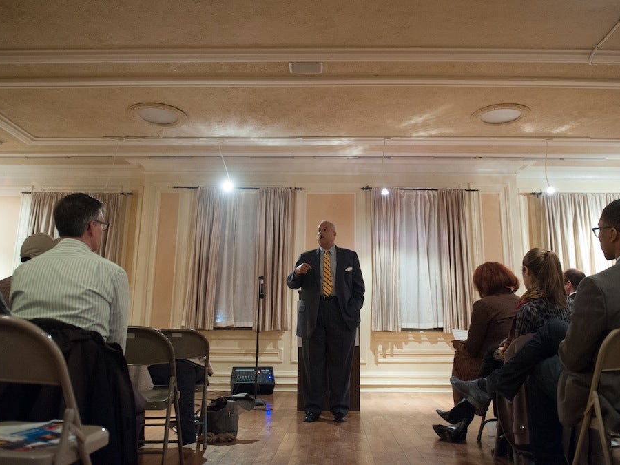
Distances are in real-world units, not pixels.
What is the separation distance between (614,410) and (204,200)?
5612 mm

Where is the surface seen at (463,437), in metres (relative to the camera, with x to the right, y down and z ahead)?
(1.03, 1.37, 3.12)

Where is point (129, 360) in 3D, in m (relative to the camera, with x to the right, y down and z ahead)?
(-0.87, 0.62, 2.30)

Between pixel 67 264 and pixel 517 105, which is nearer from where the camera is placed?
pixel 67 264

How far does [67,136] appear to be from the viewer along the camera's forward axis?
5.76 m

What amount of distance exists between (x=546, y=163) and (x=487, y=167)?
0.84 meters

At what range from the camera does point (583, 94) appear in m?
4.33

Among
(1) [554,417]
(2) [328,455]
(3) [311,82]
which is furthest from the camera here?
(3) [311,82]

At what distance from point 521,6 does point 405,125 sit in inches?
81.9

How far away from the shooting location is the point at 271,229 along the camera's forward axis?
628 centimetres

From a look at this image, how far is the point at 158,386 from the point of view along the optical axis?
2761 millimetres

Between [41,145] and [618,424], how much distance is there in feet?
21.6

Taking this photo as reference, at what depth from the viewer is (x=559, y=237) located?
640 cm

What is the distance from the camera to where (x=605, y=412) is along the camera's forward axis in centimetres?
157

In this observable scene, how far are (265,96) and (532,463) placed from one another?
3.66 metres

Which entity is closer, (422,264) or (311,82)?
(311,82)

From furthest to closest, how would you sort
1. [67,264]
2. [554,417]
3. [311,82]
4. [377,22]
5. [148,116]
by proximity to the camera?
[148,116] → [311,82] → [377,22] → [554,417] → [67,264]

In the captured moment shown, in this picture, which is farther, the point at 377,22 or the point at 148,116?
the point at 148,116

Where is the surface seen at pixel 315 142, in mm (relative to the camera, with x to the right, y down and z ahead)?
(74, -1095, 5720)

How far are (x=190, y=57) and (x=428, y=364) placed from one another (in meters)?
4.54

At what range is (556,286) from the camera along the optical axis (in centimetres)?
217

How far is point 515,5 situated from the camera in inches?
123

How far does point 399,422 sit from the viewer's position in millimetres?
3848
